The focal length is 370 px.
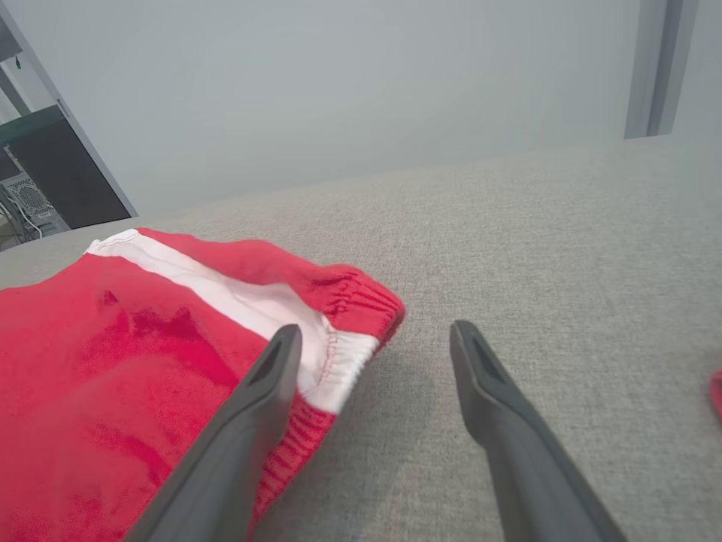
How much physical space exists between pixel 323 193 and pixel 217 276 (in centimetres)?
18.4

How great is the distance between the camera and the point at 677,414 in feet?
0.326

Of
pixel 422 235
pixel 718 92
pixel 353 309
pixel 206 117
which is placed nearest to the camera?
pixel 353 309

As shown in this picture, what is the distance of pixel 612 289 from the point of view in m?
0.144

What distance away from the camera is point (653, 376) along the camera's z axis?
0.362 feet

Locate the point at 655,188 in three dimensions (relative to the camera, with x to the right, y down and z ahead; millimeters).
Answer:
(163, -46, 202)

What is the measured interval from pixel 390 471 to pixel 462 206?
0.170 m

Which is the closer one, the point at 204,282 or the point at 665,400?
the point at 665,400

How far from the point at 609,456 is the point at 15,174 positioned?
1.576m

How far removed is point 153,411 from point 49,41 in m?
0.843

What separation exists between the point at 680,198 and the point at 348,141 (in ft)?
1.709

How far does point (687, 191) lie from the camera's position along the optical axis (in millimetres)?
192

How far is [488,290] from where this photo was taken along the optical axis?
6.31 inches

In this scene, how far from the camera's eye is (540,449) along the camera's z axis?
0.064 meters

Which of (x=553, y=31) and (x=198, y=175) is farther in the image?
(x=198, y=175)

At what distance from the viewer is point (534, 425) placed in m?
0.069

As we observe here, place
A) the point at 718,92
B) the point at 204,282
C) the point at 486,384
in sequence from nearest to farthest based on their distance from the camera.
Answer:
the point at 486,384, the point at 204,282, the point at 718,92

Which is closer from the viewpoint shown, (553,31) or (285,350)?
(285,350)

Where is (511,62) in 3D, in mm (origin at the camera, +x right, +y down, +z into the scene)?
(204, -284, 518)

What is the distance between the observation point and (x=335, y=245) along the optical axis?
230 mm

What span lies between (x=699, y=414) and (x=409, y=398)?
85 millimetres

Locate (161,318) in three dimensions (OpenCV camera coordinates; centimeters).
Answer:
(-7.7, 1.9, 14.4)

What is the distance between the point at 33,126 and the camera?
1.214m
